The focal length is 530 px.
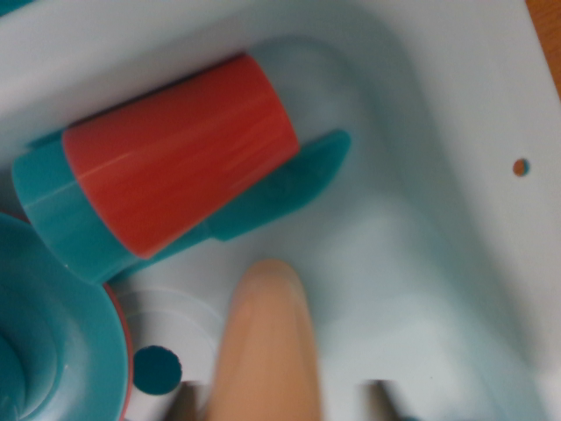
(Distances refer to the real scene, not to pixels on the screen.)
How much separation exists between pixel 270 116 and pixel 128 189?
4.1 cm

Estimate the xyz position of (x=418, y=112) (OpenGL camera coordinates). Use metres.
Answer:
(0.030, 0.023, -0.121)

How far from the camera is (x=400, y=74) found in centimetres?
12.1

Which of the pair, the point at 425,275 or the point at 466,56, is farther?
the point at 425,275

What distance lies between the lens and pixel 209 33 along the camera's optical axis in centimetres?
11.7

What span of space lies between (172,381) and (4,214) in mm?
77

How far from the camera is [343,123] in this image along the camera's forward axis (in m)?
0.169

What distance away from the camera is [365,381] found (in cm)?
18.6

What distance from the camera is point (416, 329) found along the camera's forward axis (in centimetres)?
18.2

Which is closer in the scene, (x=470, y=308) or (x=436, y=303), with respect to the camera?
(x=470, y=308)

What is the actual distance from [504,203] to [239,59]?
7.4 centimetres

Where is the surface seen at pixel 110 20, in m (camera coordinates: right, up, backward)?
(-0.034, 0.039, -0.106)

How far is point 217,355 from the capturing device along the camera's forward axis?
0.183 metres

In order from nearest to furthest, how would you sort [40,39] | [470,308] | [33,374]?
[40,39] < [470,308] < [33,374]

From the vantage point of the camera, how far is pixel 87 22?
10.6cm

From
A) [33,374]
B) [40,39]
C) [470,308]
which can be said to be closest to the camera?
[40,39]

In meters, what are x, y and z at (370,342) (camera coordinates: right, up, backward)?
(0.029, -0.043, -0.184)

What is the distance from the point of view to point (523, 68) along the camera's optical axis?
4.29 inches

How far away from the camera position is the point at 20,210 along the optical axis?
0.165 meters

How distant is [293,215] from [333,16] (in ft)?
0.236

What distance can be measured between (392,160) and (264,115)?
0.147 feet

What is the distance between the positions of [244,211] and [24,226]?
65 millimetres

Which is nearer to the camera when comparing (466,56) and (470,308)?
(466,56)
